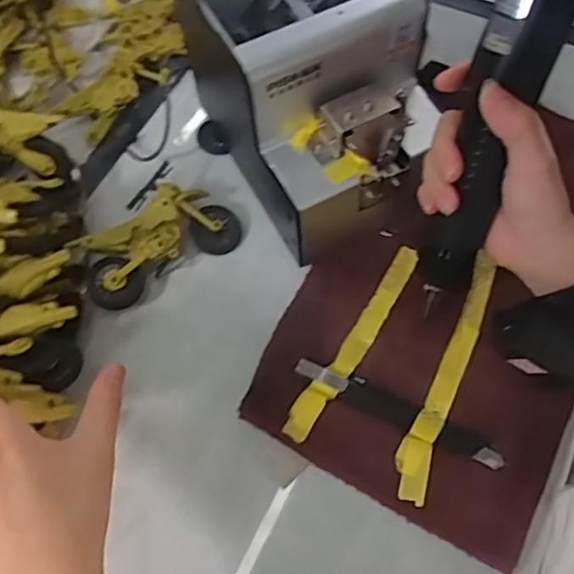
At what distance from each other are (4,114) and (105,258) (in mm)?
139

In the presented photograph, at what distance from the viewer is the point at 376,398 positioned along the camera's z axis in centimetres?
39.1

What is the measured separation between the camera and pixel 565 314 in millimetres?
363

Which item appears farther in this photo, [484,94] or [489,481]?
[489,481]

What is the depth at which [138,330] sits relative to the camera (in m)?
0.434

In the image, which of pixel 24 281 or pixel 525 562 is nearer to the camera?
pixel 525 562

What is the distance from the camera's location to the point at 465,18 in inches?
21.92

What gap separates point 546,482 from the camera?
0.370m

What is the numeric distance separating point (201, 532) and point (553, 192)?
29.0 cm

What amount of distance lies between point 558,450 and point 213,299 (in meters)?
0.255

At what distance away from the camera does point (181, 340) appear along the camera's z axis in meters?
0.429

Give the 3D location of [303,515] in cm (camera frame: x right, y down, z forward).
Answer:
(1.1, 14.2, 37.4)

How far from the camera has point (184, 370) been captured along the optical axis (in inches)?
16.60

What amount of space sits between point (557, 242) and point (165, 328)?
0.265 m

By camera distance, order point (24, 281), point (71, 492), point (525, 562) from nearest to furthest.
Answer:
1. point (71, 492)
2. point (525, 562)
3. point (24, 281)

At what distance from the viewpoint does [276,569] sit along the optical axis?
366mm

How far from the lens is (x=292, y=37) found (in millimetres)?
350

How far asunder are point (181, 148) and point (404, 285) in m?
0.219

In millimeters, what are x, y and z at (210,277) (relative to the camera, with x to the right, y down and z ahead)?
(-57, -7, 452)

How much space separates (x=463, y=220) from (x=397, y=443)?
145 millimetres

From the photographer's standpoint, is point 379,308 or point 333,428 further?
point 379,308

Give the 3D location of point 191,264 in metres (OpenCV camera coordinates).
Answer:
(-0.072, -0.017, 0.455)

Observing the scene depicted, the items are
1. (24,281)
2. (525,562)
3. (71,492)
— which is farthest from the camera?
(24,281)
